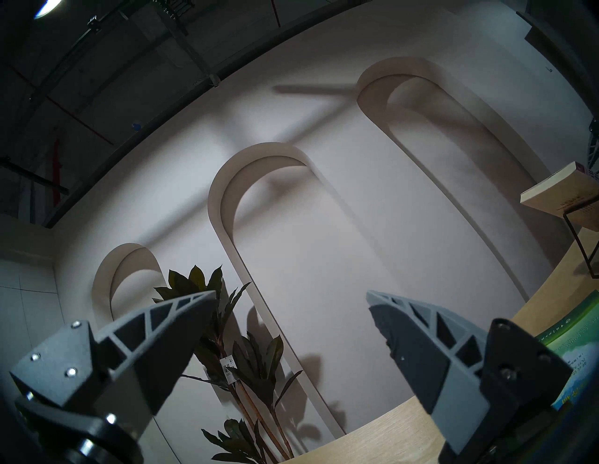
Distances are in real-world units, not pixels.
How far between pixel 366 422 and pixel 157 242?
5.974 ft

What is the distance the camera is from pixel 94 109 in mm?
2820

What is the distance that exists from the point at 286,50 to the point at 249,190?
51.00 inches

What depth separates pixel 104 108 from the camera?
114.25 inches

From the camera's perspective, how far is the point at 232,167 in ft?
5.61

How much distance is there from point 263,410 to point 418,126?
213.8 cm

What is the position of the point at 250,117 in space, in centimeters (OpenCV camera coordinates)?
(-33.4, -86.2, 169.5)

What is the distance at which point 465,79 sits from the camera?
55.00 inches

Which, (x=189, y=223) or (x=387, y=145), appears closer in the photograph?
(x=387, y=145)

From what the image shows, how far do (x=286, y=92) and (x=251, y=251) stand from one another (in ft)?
4.09

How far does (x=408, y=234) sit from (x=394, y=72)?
1420mm

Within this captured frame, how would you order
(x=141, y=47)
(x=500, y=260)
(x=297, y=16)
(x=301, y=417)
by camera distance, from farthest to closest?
(x=297, y=16) → (x=141, y=47) → (x=500, y=260) → (x=301, y=417)

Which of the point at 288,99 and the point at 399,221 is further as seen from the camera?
the point at 288,99

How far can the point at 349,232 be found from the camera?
4.920 feet

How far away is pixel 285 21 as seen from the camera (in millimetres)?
3291

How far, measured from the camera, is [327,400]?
1.28 m

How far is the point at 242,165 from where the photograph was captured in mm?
1757

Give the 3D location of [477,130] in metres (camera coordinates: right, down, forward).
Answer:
(1.384, -0.752, 1.483)

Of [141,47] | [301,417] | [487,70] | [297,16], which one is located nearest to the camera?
[301,417]

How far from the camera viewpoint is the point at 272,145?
63.91 inches

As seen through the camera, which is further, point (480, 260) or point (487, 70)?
point (487, 70)

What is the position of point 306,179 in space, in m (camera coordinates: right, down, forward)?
(0.093, -0.377, 1.662)

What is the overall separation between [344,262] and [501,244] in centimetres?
103.4
